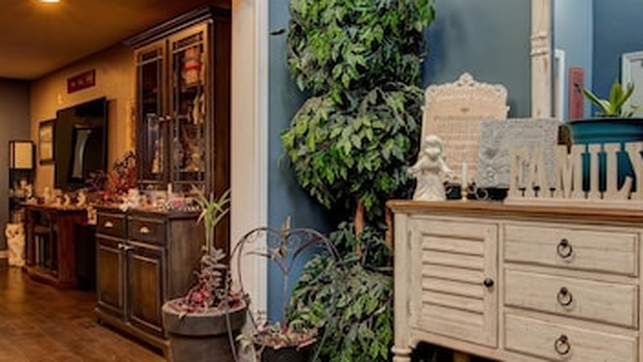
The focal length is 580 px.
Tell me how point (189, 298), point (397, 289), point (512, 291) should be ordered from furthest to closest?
point (189, 298) > point (397, 289) > point (512, 291)

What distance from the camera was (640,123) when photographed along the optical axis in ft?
5.97

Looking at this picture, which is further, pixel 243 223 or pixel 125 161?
pixel 125 161

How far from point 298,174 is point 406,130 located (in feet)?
1.78

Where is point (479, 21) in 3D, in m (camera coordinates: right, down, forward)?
(0.70, -0.71, 2.55)

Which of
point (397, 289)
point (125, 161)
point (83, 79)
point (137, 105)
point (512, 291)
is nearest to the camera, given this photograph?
point (512, 291)

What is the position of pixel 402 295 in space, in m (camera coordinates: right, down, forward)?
(0.32, 0.45, 2.27)

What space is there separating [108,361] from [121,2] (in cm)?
263

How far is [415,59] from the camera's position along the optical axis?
2644 mm

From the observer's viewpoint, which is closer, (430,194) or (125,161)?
(430,194)

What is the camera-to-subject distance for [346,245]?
2799 millimetres

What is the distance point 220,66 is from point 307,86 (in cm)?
125

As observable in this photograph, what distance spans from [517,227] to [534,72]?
737 millimetres

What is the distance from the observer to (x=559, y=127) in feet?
7.01

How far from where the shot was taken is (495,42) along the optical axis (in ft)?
8.15

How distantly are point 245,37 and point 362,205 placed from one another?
3.27 ft

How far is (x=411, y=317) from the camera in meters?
2.24

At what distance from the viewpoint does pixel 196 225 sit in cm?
361

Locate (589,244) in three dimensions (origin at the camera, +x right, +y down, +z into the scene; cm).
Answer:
(82, 19, 175)

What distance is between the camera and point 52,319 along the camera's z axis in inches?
178

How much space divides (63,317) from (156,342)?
1.31 m

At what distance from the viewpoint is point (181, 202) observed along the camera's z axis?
3.85m

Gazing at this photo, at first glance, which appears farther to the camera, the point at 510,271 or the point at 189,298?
the point at 189,298
